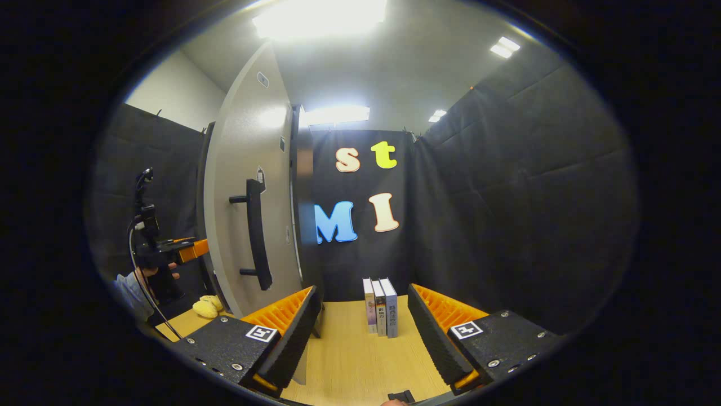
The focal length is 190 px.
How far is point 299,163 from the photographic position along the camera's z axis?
498 mm

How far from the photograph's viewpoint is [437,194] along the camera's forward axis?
37.90 inches

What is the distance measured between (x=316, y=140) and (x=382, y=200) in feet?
2.291

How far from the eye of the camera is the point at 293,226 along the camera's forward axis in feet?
1.493

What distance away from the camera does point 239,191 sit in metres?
0.204

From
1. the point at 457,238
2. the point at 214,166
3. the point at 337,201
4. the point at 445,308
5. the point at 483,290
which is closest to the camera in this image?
the point at 445,308

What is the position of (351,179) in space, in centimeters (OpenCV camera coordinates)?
(-6.0, -20.1, 114.3)

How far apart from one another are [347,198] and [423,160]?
22.76 inches

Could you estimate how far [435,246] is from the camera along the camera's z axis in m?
0.922

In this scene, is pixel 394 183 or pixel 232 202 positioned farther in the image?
pixel 394 183

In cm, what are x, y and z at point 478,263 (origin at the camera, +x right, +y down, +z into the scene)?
(50.5, 27.3, 62.0)

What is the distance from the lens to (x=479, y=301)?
21.62 inches

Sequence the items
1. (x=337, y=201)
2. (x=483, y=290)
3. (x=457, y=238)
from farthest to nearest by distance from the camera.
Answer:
(x=337, y=201), (x=457, y=238), (x=483, y=290)

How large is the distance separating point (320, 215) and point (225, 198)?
873 millimetres

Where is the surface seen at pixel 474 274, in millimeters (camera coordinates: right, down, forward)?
(499, 339, 629)

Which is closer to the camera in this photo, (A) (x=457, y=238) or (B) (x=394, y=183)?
(A) (x=457, y=238)

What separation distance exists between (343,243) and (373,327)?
59.7cm

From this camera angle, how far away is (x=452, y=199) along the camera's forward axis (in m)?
0.843

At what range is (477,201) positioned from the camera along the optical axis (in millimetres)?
660

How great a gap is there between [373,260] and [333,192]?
20.60 inches

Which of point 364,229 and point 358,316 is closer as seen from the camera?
point 358,316

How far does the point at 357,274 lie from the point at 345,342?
54.9cm

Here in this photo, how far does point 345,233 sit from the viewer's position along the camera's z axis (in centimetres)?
102.9
